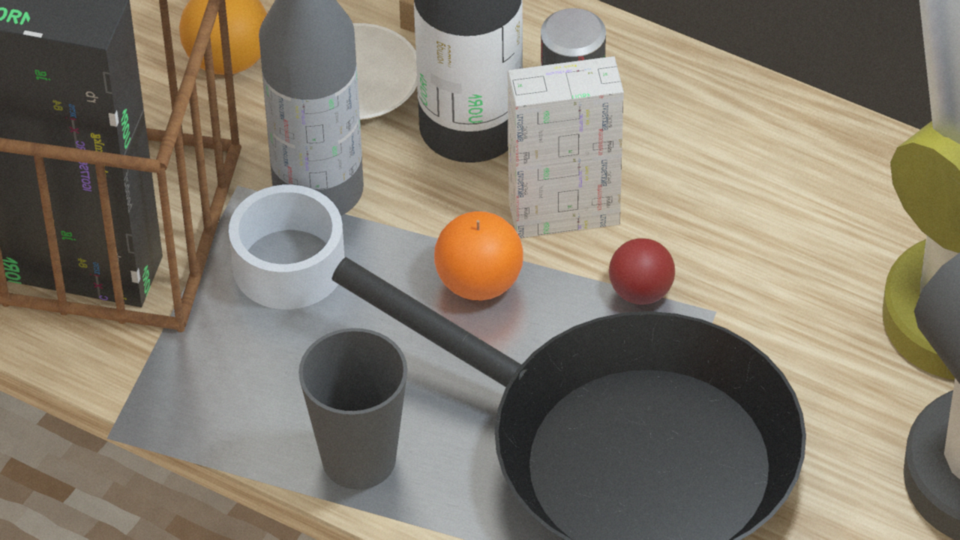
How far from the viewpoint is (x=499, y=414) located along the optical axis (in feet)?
9.102

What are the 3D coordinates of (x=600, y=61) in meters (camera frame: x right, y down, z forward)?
(0.096, -0.165, 2.845)

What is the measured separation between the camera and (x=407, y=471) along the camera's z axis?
2.797 metres

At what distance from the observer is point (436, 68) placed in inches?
114.97

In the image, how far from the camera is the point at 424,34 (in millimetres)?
2900

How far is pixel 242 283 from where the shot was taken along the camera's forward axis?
2902 millimetres

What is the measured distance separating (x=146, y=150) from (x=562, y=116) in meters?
0.329

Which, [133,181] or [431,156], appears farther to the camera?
[431,156]

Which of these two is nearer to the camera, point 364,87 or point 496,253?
point 496,253

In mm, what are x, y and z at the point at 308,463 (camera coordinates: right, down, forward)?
(-134, 152, 2803)

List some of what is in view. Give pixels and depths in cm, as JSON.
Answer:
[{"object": "ball", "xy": [642, 271], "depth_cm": 285.9}, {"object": "cup", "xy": [355, 403], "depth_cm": 279.7}]

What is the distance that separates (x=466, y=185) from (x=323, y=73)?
21.3 cm

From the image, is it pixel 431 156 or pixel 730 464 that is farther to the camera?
pixel 431 156

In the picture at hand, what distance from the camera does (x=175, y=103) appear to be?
276.9 centimetres

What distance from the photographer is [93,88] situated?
2.703m

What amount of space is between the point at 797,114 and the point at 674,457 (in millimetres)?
378

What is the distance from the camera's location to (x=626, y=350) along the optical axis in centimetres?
284.5

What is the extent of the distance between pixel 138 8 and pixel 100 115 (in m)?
0.404
